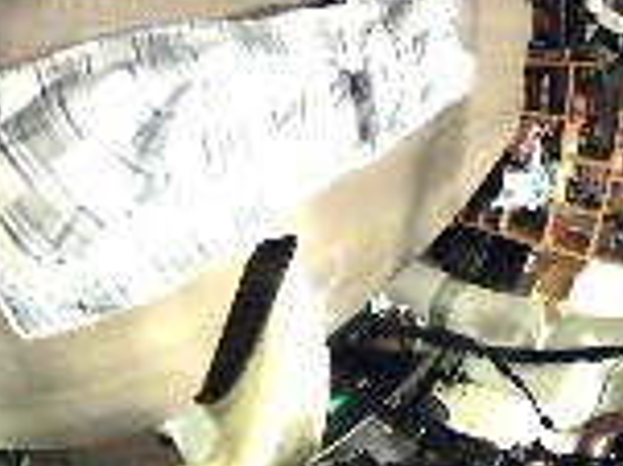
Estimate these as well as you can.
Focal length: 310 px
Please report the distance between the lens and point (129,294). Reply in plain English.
Measured from the camera, point (129,294) is 21.1cm away.
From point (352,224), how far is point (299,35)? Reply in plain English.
Between point (352,224) and point (299,35), the distance is 24.5cm.
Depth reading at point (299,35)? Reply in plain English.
From where the picture was taken, point (299,35) is about 19.5cm away.
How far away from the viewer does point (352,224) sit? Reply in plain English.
The z-distance from the camera to point (352,224) is 39.2cm.
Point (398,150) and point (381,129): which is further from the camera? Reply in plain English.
Ranking point (398,150) and point (381,129) by depth, the farther comes out as point (398,150).
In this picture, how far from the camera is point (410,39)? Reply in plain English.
From the viewpoint of this photo, point (410,39) is 23.4cm away.
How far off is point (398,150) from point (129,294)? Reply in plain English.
The distance separating point (129,294) and point (398,150) is roughly 33.6cm.
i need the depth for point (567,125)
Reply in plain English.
The depth of point (567,125) is 174.3cm.
